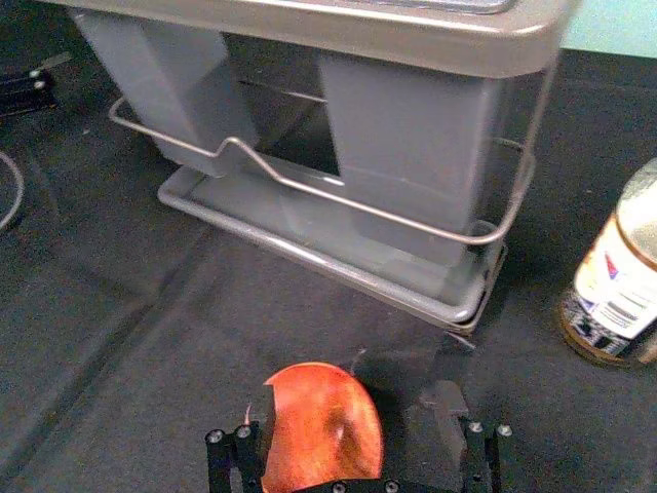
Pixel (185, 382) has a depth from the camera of 0.23 m.
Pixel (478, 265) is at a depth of 0.22 m.
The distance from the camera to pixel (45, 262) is 0.30 m.
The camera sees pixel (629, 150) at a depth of 0.27 m.
